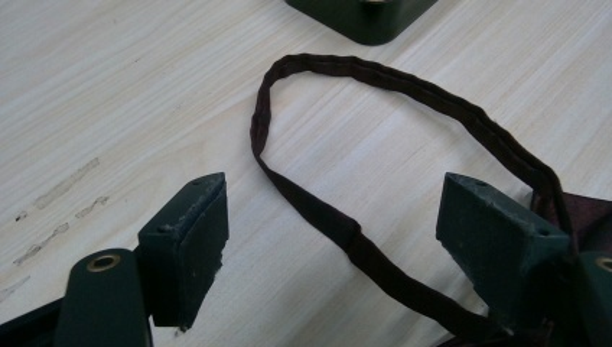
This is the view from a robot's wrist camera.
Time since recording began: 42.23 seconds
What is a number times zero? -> Any number multiplied by zero is zero.
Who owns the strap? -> The photo can't show who owns the strap.
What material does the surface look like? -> Wood
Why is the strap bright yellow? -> The strap isn't bright yellow; it's a very dark brown.
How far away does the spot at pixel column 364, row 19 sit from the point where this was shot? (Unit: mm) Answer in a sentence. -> That's 184 mm.
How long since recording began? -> 42.23 seconds
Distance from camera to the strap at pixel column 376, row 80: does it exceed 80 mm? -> yes
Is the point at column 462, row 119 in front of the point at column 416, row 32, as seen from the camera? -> yes
